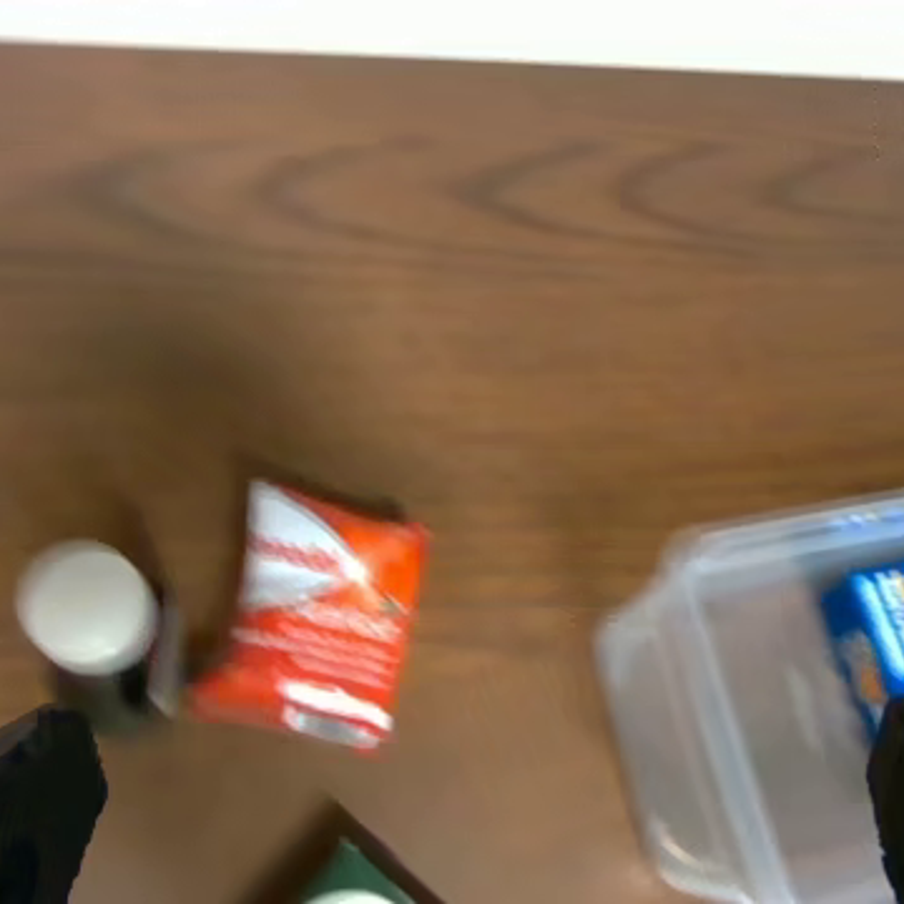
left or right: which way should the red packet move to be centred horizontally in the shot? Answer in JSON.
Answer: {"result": "right"}
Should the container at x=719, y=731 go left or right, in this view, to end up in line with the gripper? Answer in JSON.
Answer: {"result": "left"}
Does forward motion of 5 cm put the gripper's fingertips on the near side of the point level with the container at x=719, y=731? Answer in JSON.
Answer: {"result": true}
